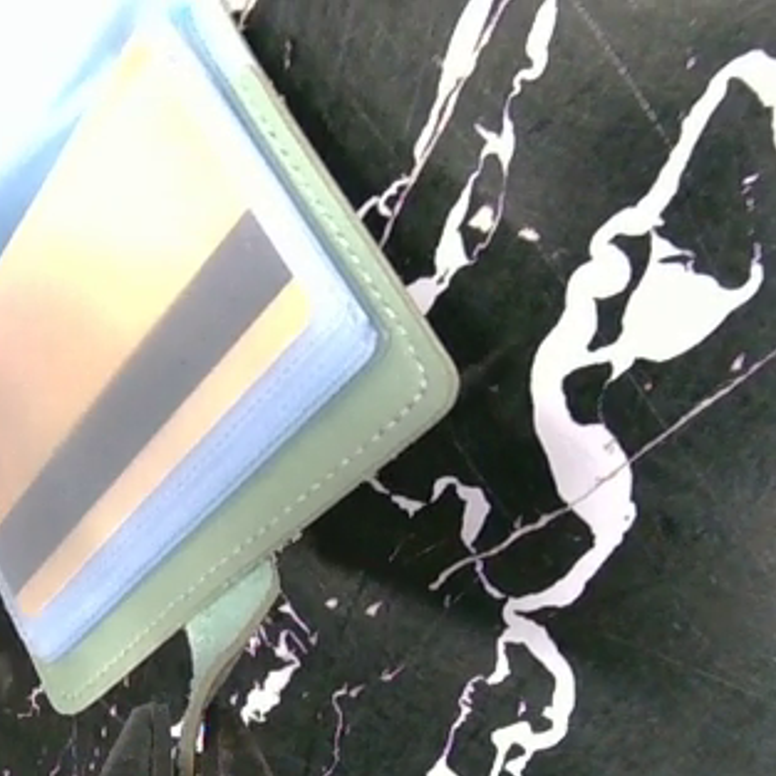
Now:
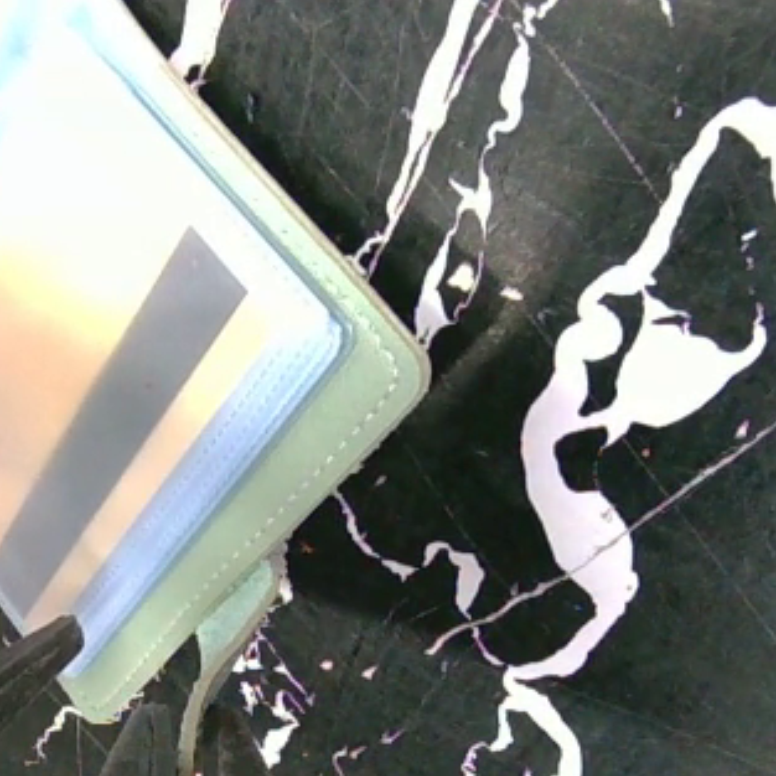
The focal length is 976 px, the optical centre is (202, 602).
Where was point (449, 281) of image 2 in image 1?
[470, 222]
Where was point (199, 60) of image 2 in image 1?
[241, 7]
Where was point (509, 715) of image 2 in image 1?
[507, 647]
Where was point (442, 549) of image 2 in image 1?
[450, 483]
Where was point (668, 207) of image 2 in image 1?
[677, 151]
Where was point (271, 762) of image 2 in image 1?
[270, 704]
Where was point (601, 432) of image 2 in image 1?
[606, 367]
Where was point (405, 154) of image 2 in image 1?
[434, 100]
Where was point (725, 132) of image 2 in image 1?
[732, 82]
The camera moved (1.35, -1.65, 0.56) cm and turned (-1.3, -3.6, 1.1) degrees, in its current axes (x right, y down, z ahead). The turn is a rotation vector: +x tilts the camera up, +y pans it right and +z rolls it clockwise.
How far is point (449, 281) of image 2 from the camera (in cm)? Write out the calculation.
Match in image 1: (470, 222)
Lens distortion: small
Without the rotation = (470, 222) rotated by (1.3, 3.6, -1.1) degrees = (532, 183)
Disparity in y = 183 - 281 = -98 px
Pixels from centre = 183 - 602 = -419 px
Depth = (focal length * move down - pixels from centre * move ahead) / disparity = (976 * (-1.65) - (-419) * 0.56) / (-98) = (-1610.4 - (-234.64)) / (-98) = -1375.76 / (-98) = 14.0 cm
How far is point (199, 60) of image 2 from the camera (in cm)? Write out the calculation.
Match in image 1: (241, 7)
Lens distortion: small
Without the rotation = (241, 7) rotated by (1.3, 3.6, -1.1) degrees = (292, -28)
Disparity in x = 292 - 199 = 93 px
Pixels from centre = 292 - 202 = 90 px
Depth = (focal length * move right - pixels from centre * move ahead) / disparity = (976 * 1.35 - 90 * 0.56) / 93 = (1317.6 - 50.4) / 93 = 1267.2 / 93 = 13.6 cm
